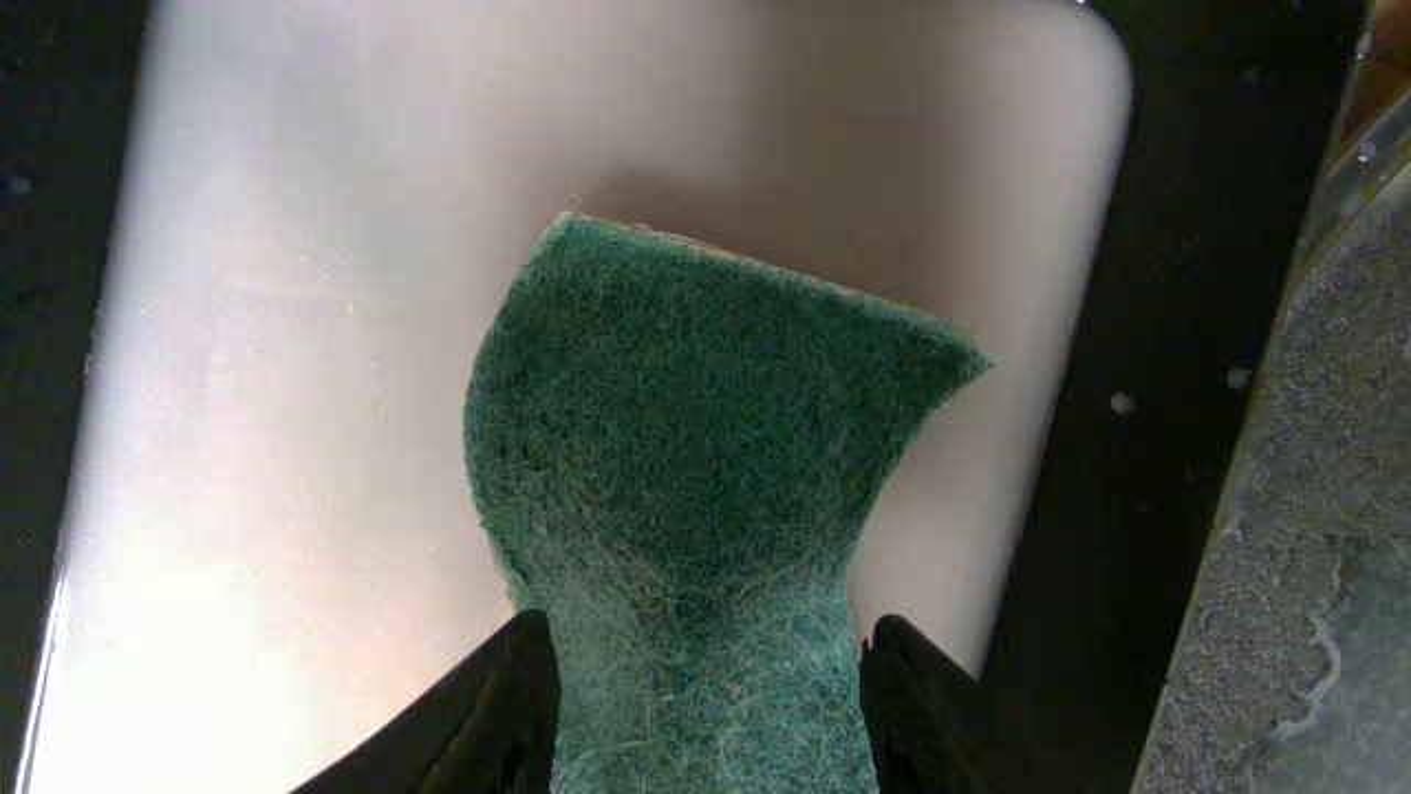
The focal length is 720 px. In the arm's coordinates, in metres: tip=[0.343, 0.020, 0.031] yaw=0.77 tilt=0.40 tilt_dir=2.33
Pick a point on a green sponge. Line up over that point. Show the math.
Green sponge: at (702, 398)
Where the gripper would land: (704, 619)
Gap right in the image ≈ -0.001 m
Gap up in the image ≈ 0.034 m
Image right, in the arm's axes = (cos(yaw), sin(yaw)) = (cos(0.77), sin(0.77)) = (0.718, 0.696)
Image up, in the arm's axes = (-sin(yaw), cos(yaw)) = (-0.696, 0.718)
Move = gap right × image right + gap up × image up = -0.001 × (0.718, 0.696) + 0.034 × (-0.696, 0.718) = (-0.024, 0.024) m
New position = tip + move = (0.343, 0.020) + (-0.024, 0.024) = (0.319, 0.044) m
Length of the move = √((-0.024)² + 0.024²) = 0.034 m
Lined up before the move (within 0.02 m)? 0.034 ≥ 0.02, so no
